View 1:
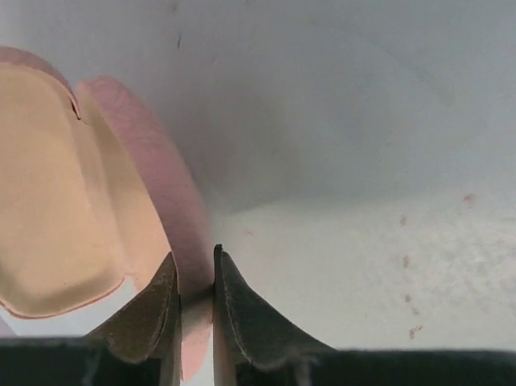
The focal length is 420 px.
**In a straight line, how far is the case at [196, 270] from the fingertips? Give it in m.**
Around 0.030 metres, I'd say.

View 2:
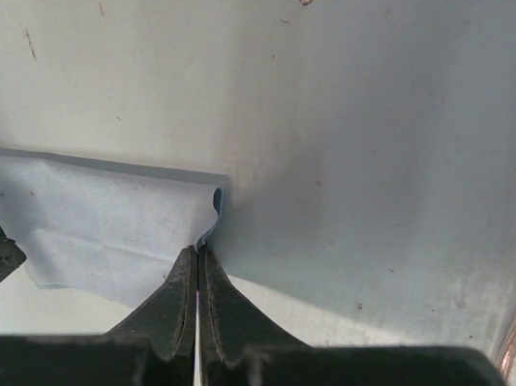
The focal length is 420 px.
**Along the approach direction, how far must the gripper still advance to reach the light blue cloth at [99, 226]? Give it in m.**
The light blue cloth at [99, 226] is 0.027 metres ahead.

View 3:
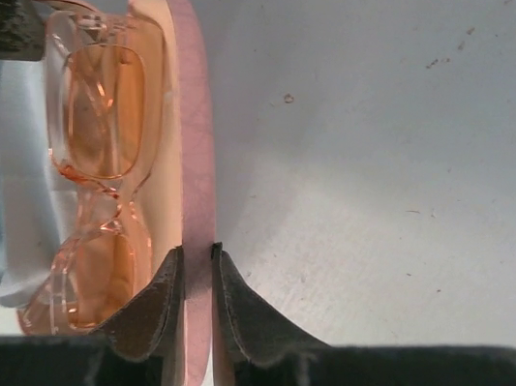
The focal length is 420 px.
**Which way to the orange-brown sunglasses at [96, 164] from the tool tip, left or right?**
Left, as far as I can tell.

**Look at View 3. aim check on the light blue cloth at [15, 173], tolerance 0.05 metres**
no

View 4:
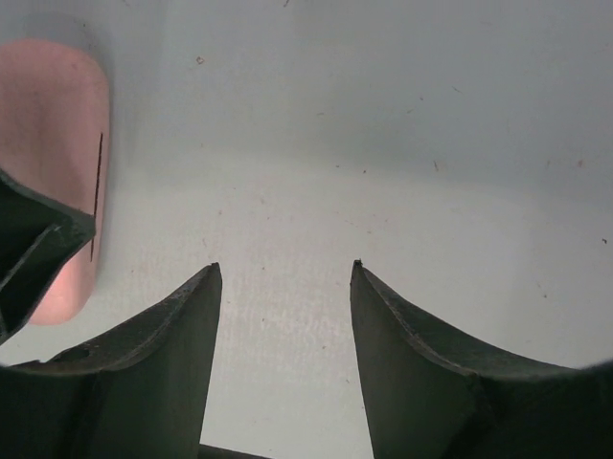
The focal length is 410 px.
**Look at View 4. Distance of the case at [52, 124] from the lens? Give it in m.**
Roughly 0.211 metres from the viewpoint.

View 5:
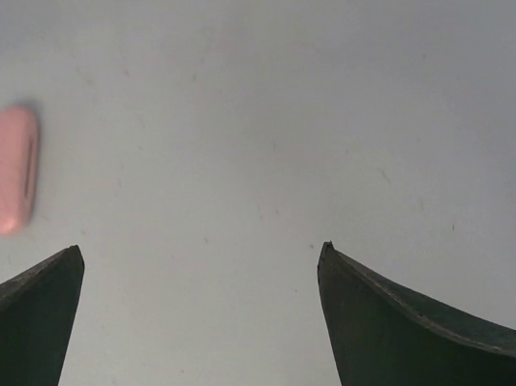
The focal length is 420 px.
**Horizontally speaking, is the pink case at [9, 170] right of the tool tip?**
no

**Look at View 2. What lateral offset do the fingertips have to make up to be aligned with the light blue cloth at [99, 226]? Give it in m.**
Should be 0.043 metres left.

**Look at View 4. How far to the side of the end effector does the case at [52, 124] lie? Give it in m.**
0.120 metres left.

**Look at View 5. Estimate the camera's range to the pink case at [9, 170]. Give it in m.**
It's 0.473 metres away.

